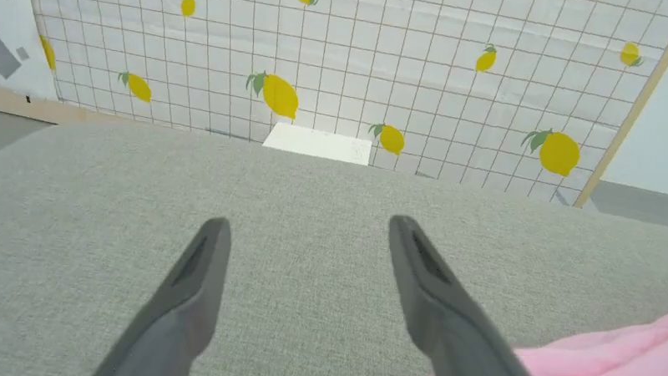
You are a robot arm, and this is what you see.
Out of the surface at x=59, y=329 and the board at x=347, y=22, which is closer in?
The surface at x=59, y=329.
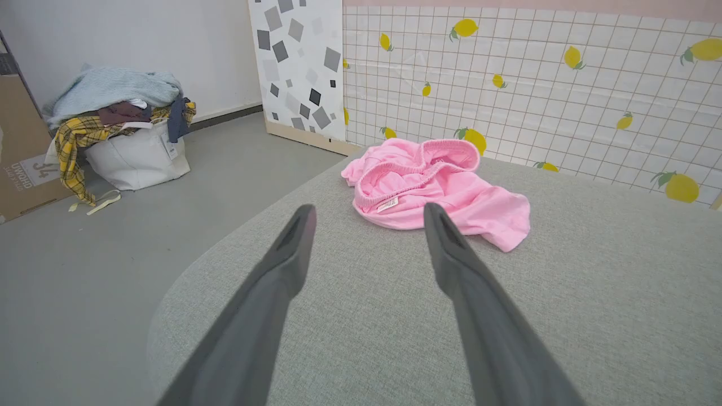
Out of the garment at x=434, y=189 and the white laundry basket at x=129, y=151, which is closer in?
The garment.
